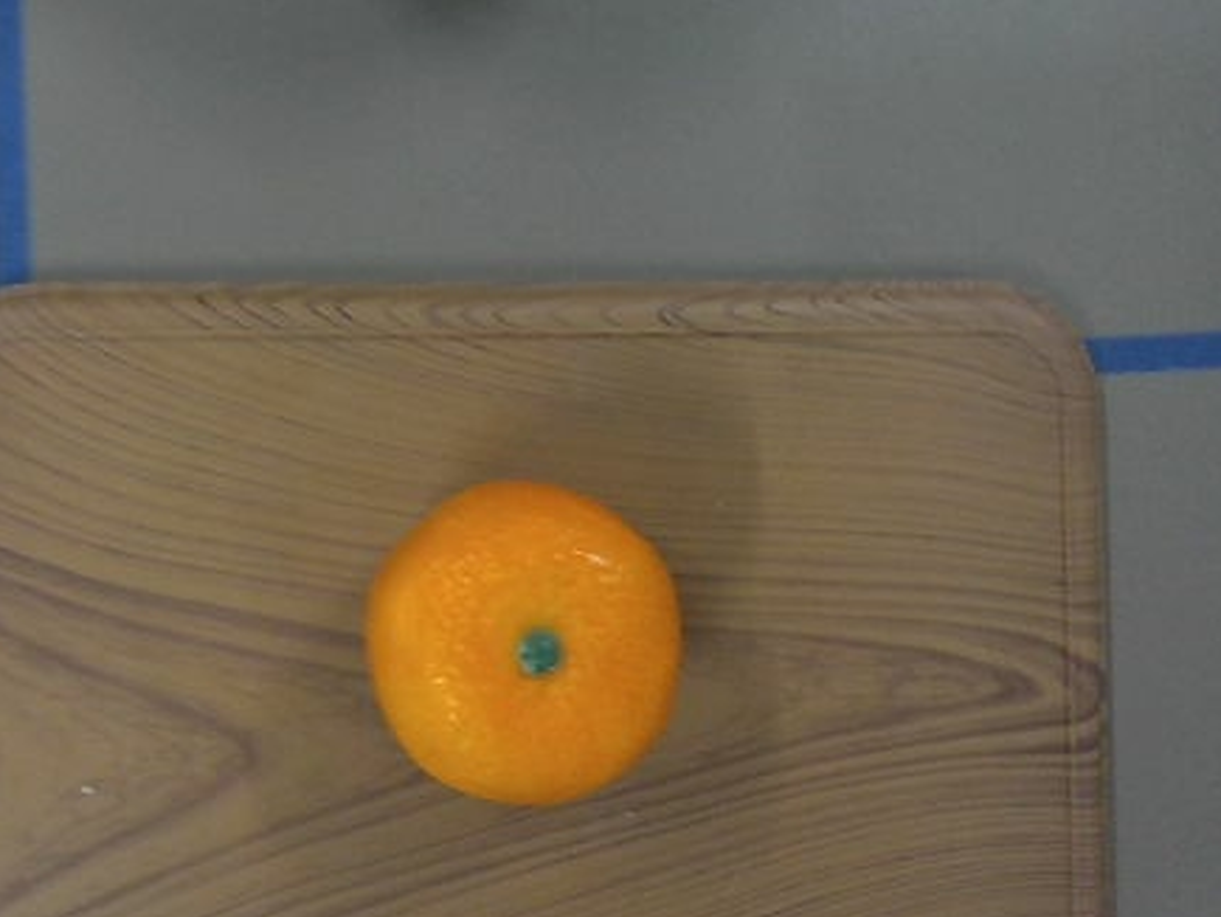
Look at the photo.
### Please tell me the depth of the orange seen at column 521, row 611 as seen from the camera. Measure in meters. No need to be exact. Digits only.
0.27

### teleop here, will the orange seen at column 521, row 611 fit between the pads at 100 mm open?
yep

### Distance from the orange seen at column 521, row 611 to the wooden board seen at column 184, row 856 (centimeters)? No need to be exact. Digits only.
11

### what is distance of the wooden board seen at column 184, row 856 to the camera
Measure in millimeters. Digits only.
317

